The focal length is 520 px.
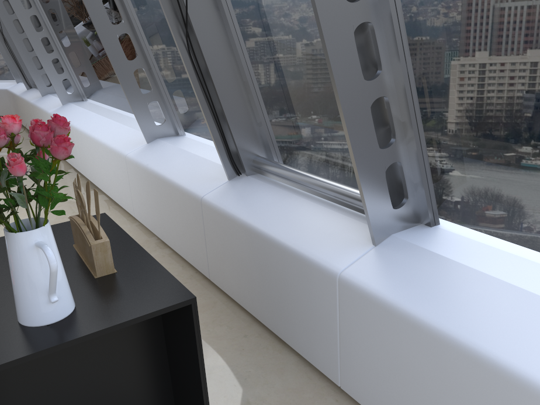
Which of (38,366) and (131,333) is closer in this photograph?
(38,366)

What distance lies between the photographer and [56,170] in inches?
55.1

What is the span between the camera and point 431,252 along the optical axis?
2.09 m

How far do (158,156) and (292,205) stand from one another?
179 cm

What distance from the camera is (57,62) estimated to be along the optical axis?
25.7 feet

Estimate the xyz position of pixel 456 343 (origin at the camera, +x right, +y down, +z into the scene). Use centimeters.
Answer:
(61, 46, 169)

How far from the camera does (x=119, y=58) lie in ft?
14.0

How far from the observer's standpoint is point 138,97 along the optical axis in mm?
4439

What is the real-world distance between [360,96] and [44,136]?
45.2 inches

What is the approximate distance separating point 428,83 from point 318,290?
999mm

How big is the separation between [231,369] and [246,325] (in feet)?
1.32

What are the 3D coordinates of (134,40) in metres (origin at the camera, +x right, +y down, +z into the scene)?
(-1.12, -1.34, 4.31)

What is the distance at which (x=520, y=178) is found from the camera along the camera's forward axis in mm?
1818

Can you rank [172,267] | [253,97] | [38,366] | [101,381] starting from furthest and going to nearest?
[172,267]
[253,97]
[101,381]
[38,366]

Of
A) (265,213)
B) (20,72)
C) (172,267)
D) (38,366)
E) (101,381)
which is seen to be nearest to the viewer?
(38,366)

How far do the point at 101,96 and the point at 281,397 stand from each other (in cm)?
517

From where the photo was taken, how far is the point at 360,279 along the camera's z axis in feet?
6.89

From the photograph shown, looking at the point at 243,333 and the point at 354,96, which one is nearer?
the point at 354,96

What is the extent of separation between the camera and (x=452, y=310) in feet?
5.90

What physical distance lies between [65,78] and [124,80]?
3.50 meters

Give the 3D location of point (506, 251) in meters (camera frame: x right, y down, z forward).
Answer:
(0.95, 0.19, 2.05)

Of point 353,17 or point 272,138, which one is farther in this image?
point 272,138

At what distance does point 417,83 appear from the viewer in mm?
2000
